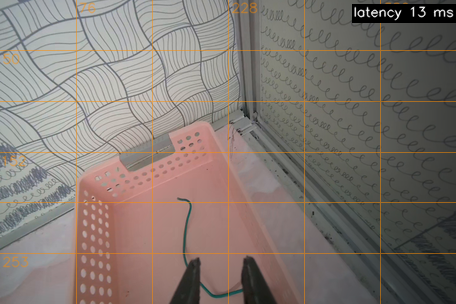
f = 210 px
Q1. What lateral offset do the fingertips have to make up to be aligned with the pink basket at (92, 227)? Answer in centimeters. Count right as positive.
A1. -17.2

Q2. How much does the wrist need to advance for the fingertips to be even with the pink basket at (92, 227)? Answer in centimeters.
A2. 14.2

